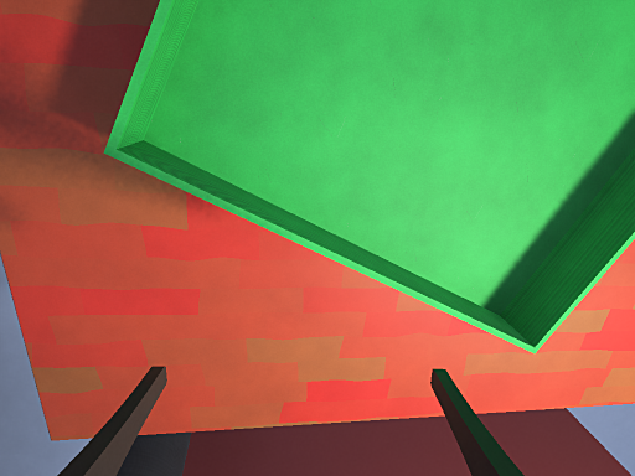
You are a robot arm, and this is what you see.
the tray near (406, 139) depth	22 cm.
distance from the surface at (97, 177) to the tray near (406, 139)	18 cm.
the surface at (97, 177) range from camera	20 cm.
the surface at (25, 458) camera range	114 cm.
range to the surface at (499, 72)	21 cm.
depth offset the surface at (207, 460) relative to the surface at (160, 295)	26 cm.
